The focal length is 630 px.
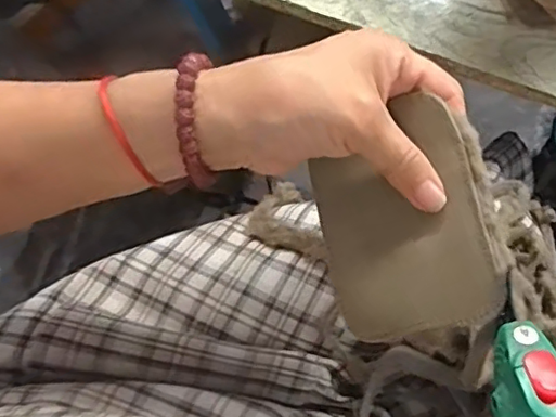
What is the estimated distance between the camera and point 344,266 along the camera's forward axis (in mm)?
323

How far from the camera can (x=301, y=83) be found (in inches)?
10.71

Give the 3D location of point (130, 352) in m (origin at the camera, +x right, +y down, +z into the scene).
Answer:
(-0.085, 0.088, 0.398)

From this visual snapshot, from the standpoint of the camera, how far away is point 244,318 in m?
0.414

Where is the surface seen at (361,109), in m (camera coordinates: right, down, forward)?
(0.037, -0.042, 0.270)

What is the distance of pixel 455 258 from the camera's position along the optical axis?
0.931 ft

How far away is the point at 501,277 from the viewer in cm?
26.8

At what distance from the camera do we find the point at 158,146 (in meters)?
0.302

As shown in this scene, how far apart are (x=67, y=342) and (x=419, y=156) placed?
243mm

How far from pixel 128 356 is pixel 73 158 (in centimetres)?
14.7

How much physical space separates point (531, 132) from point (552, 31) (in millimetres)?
409

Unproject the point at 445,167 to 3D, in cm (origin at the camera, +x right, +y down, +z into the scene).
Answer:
(8.0, -1.9, 28.9)

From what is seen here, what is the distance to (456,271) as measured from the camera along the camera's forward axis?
0.283 meters

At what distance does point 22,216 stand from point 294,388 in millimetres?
183

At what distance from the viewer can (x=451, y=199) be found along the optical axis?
11.30 inches

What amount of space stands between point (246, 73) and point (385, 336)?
140mm

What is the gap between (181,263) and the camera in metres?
0.436
